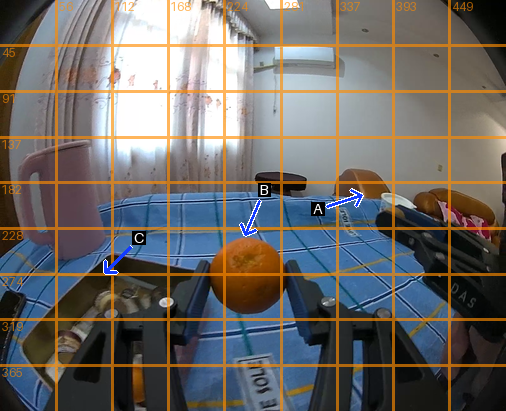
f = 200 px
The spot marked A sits 1204 millimeters from the camera.
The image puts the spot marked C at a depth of 204 millimeters.
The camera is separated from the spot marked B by 390 millimeters.
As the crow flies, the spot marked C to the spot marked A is 1443 millimeters.
